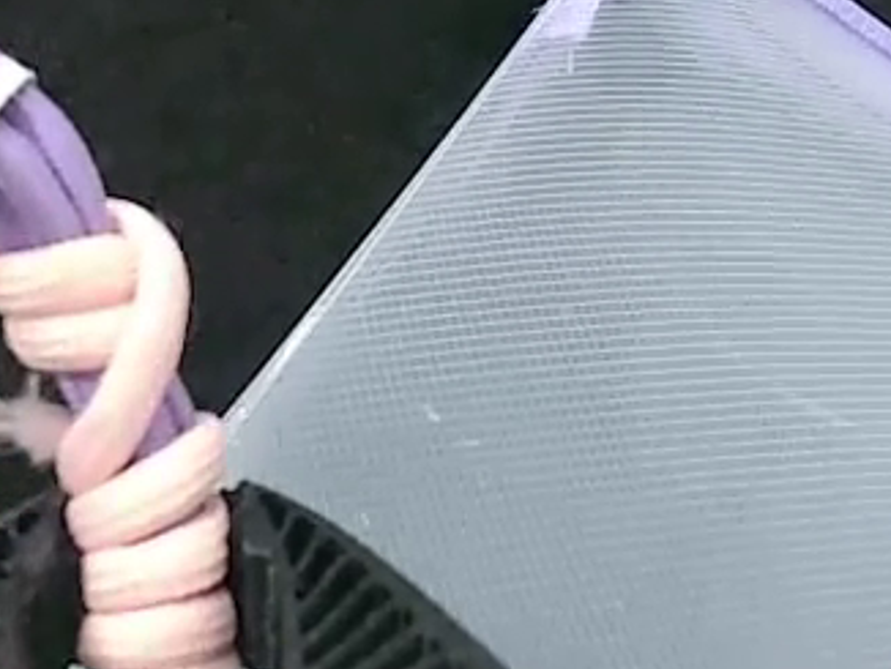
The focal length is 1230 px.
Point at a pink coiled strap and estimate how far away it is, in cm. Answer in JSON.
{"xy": [94, 301], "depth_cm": 11.1}
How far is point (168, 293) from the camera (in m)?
0.112
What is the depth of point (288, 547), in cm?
11.9
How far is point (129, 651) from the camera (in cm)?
11.7
